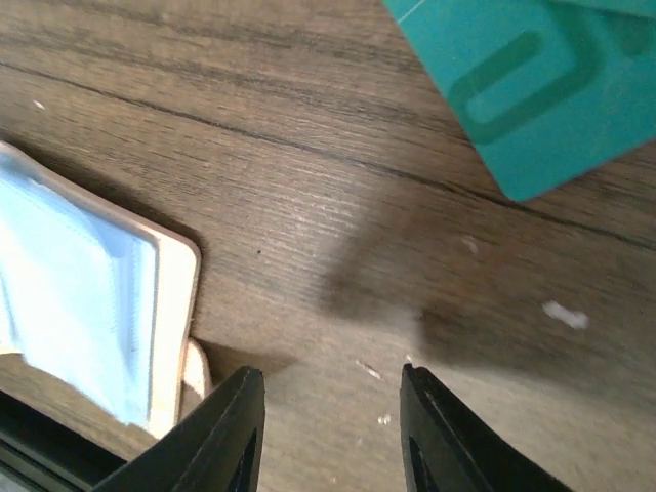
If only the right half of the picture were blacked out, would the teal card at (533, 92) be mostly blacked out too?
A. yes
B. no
A. yes
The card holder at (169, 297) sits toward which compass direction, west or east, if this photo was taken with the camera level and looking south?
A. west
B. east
B. east
